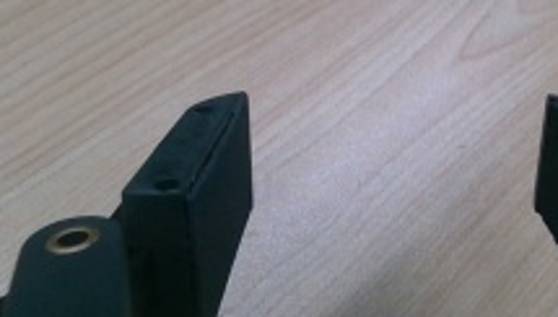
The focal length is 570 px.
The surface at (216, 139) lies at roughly 8.6 centimetres from the camera.
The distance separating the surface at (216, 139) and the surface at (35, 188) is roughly 9.1 centimetres.
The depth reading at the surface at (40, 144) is 16.6 centimetres.
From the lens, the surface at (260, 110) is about 16.6 centimetres away.
